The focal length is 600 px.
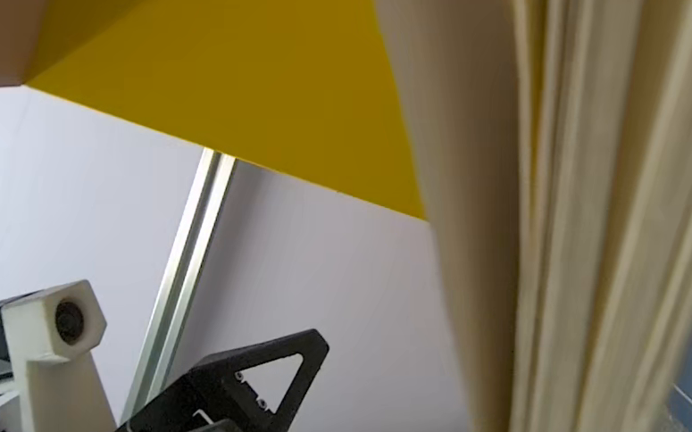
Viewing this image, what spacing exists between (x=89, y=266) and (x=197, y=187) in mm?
157

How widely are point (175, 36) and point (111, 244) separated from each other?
0.524 metres

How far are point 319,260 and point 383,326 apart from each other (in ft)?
0.358

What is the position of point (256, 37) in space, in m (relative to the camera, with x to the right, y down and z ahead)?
(-0.029, -0.061, 0.235)

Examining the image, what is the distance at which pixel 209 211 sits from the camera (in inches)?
26.20

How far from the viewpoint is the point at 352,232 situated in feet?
2.283

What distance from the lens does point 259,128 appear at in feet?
0.790

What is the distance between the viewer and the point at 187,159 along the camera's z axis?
0.683 metres

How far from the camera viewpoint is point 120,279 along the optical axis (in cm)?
73.8

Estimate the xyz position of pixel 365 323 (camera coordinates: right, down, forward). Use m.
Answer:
(0.030, 0.117, 0.741)

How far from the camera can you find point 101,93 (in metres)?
0.238

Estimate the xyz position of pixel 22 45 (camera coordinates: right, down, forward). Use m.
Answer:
(-0.095, -0.051, 0.225)

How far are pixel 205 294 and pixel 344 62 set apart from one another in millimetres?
533

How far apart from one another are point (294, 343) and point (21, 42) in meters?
0.203

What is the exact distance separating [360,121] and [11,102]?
527 millimetres

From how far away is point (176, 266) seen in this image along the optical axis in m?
0.692

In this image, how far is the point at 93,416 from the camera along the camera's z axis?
349 millimetres

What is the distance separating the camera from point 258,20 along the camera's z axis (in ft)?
0.767
